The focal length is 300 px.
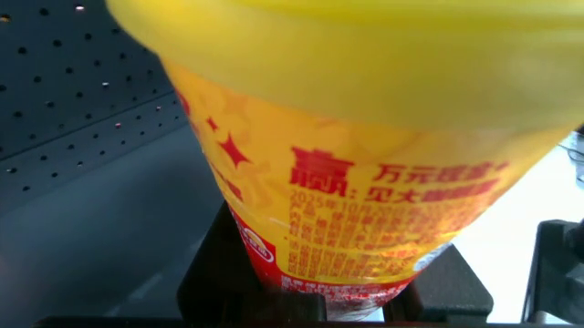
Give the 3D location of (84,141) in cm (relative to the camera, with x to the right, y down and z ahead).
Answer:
(-21.3, -2.6, 30.3)

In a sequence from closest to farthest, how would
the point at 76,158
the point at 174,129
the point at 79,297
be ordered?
1. the point at 79,297
2. the point at 76,158
3. the point at 174,129

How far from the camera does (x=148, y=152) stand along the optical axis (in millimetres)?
357

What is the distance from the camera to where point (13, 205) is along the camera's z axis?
0.902ft

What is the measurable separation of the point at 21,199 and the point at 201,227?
0.169 m

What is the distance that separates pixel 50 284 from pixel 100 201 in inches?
3.34

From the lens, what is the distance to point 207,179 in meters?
0.347

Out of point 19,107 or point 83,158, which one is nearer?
point 19,107

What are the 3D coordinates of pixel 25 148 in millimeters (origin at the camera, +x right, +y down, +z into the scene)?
(-238, -17, 263)

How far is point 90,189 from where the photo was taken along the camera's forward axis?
307mm

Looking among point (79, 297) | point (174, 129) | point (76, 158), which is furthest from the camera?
point (174, 129)

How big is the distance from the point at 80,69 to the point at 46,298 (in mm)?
195

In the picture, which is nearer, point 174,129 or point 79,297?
point 79,297

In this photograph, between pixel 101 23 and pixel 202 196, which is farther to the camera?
pixel 202 196

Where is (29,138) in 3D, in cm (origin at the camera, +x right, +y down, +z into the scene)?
(-23.7, -2.6, 26.6)

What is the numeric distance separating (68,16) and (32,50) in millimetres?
38

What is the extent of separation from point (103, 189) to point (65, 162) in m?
0.044

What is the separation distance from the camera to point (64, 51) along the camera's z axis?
0.813ft

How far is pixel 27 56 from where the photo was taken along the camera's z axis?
0.231 m

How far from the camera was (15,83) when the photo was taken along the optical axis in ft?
0.766

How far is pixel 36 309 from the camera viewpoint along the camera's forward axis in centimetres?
22.9

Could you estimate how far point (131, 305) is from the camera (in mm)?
242

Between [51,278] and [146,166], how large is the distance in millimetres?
139
